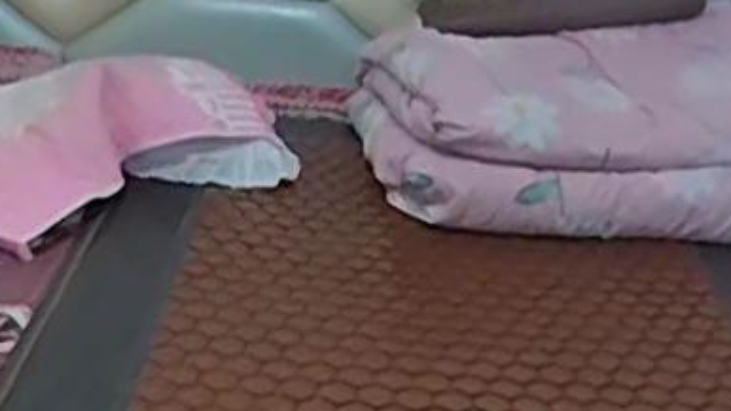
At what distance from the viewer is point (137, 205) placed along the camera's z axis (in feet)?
4.19

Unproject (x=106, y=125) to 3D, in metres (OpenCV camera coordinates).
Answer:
(-0.292, -0.090, 1.283)

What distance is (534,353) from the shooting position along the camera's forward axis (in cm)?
105.1

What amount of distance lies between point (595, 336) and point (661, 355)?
6.4 centimetres

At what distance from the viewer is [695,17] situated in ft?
5.22

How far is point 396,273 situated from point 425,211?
5.47 inches

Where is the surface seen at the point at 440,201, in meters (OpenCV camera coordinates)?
(0.085, -0.004, 1.270)

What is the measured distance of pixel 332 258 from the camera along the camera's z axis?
1.20 metres

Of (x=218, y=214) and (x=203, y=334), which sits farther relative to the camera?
(x=218, y=214)

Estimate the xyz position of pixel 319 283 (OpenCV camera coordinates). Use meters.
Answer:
(-0.047, 0.079, 1.137)

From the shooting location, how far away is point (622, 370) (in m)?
1.03

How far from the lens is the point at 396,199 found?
135.3 cm

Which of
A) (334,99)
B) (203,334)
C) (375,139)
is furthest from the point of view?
(334,99)

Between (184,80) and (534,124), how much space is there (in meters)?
0.43

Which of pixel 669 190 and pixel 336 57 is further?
pixel 336 57

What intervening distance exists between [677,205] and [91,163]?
66.8 centimetres

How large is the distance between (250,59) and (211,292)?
0.77 metres

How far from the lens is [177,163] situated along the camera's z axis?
1.33 metres

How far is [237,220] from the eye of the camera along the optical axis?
125.4 centimetres

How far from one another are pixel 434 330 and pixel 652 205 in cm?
36.7

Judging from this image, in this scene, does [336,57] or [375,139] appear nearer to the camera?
[375,139]

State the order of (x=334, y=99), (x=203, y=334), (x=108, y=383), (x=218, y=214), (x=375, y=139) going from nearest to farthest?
(x=108, y=383) < (x=203, y=334) < (x=218, y=214) < (x=375, y=139) < (x=334, y=99)

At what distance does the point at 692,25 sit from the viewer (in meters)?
1.58
